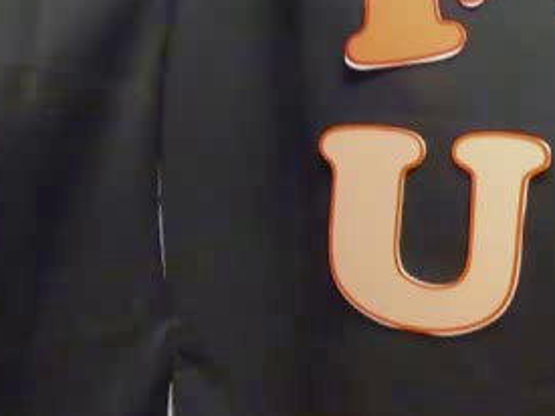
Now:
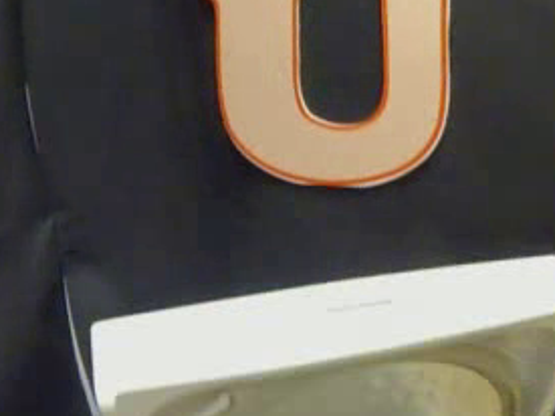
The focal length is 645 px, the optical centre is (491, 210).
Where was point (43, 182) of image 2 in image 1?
[162, 288]
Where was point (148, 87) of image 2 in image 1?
[267, 226]
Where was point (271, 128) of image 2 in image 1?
[371, 280]
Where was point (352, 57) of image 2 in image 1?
[443, 231]
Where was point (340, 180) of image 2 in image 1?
[423, 328]
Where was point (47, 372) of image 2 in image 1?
out of view
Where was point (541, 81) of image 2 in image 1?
out of view
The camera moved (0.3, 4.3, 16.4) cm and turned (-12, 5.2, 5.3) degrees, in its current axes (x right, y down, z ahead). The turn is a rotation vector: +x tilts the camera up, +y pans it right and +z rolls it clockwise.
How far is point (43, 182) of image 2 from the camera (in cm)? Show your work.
Match in image 1: (162, 288)
Lens distortion: too large to triangulate
Depth by eye ≈ 68.9 cm
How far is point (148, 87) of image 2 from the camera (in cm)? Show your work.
Match in image 1: (267, 226)
Lens distortion: too large to triangulate
Depth by eye ≈ 67.0 cm
